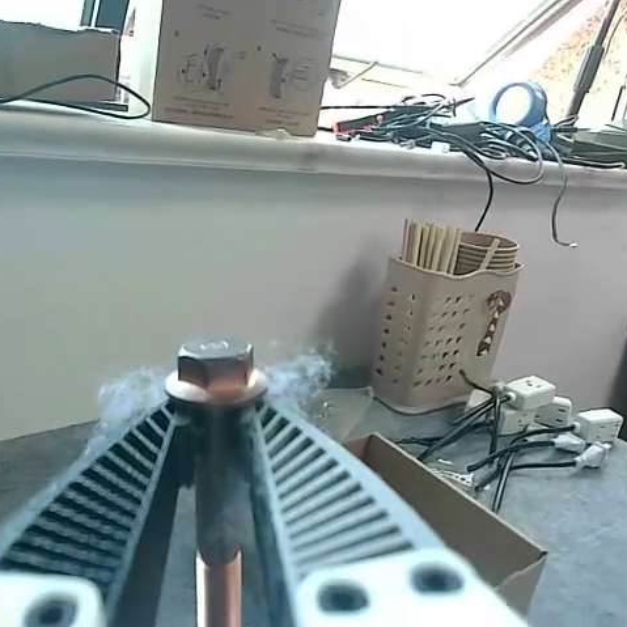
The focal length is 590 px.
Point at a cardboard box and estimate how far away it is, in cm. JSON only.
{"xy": [232, 64], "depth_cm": 54.9}
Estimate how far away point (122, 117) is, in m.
0.484
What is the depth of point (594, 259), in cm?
92.7
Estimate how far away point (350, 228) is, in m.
0.651
